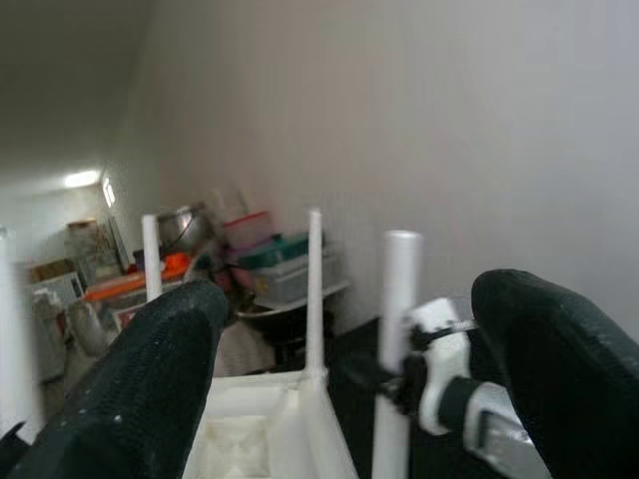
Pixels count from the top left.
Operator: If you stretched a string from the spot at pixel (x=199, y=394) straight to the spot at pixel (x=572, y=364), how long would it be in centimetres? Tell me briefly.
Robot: About 6.7 cm.
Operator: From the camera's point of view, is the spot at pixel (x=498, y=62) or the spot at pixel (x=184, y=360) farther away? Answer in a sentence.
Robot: The spot at pixel (x=498, y=62) is the farther one.
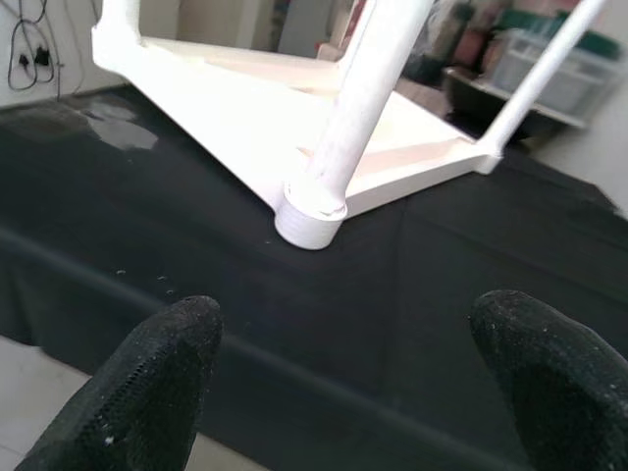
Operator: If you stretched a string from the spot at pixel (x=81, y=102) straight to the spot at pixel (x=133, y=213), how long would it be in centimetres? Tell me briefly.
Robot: About 18.4 cm.
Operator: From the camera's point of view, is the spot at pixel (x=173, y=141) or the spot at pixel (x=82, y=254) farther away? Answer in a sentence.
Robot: The spot at pixel (x=173, y=141) is the farther one.
